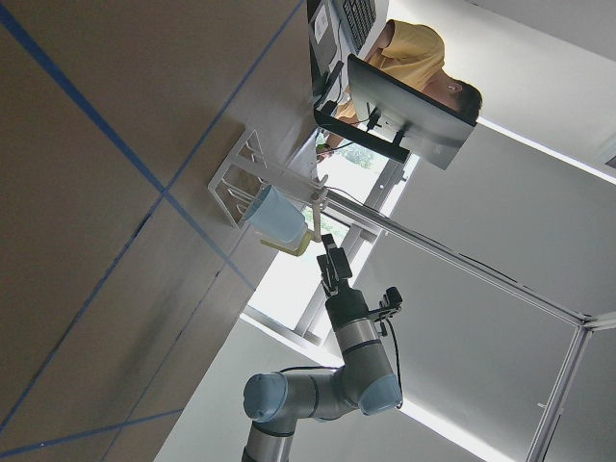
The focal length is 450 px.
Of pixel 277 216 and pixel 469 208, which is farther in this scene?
pixel 469 208

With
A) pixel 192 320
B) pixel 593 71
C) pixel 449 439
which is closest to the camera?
pixel 192 320

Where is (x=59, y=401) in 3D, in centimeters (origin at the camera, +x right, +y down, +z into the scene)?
(-36.2, 24.4, 64.7)

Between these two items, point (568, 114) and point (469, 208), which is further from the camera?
point (469, 208)

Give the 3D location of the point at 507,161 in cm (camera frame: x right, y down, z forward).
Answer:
(121.8, -44.3, 273.9)

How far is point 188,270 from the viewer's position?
841 mm

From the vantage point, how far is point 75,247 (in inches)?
20.25

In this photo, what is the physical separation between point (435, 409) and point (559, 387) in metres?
1.223

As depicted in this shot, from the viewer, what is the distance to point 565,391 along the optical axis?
1.249 metres

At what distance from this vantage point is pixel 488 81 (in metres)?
2.461

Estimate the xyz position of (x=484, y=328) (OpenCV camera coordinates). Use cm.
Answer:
(96.7, 52.3, 246.0)

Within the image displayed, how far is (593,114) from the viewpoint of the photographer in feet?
7.497

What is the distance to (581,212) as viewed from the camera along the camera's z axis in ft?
8.564

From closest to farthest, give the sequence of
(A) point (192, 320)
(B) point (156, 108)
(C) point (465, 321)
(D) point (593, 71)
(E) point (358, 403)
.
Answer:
(B) point (156, 108), (E) point (358, 403), (A) point (192, 320), (D) point (593, 71), (C) point (465, 321)

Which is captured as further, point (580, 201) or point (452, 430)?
point (580, 201)

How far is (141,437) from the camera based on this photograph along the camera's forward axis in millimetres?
1062

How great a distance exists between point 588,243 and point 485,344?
849mm

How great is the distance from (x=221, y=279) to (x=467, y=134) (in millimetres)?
650

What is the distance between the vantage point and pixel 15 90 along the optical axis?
0.354 m

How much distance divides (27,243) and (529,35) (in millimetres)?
2278

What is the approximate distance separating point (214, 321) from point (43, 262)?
2.327 feet

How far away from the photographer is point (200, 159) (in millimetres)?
682

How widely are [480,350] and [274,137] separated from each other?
6.566 feet
